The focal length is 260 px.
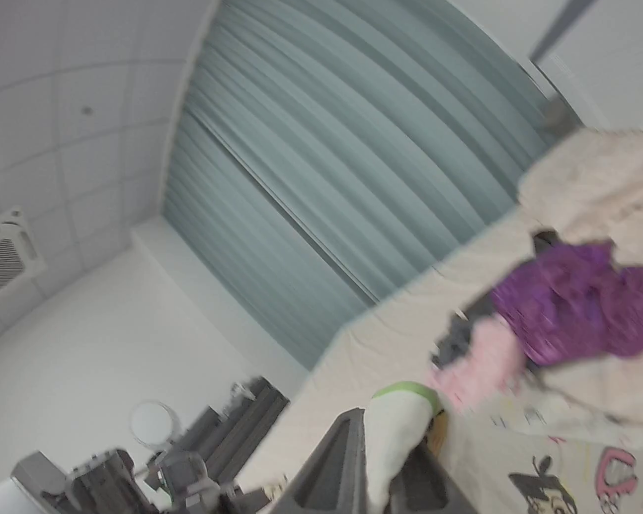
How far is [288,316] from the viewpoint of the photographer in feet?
8.915

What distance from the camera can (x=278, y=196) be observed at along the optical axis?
207.6 centimetres

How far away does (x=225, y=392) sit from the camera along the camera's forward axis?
2.746 m

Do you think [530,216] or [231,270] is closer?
[530,216]

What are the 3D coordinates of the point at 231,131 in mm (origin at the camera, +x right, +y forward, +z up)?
(-772, 2036, 1041)

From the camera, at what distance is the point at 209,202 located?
2.577 m

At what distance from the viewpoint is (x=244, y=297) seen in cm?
301.4

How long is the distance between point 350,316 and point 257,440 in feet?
5.436

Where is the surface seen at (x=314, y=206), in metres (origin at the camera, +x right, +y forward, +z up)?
(-0.058, 1.940, 0.380)

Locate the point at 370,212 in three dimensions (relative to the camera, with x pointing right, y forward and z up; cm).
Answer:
(32.8, 172.4, 30.3)

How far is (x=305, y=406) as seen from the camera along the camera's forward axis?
1198 millimetres

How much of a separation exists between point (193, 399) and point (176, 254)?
172.4 cm

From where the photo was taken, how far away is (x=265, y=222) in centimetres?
227.3

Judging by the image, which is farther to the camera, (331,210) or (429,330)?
(331,210)

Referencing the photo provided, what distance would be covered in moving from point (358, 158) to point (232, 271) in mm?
1969

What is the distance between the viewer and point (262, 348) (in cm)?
296.0

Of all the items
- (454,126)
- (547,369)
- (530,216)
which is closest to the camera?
(547,369)

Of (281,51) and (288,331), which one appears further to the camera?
(288,331)

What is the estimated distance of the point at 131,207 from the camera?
8.914ft

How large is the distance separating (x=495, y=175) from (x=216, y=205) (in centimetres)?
240.2

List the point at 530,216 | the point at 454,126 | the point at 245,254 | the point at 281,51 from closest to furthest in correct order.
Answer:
the point at 530,216 → the point at 454,126 → the point at 281,51 → the point at 245,254

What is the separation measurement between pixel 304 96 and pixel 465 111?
3.349 feet

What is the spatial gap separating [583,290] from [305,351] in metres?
2.857
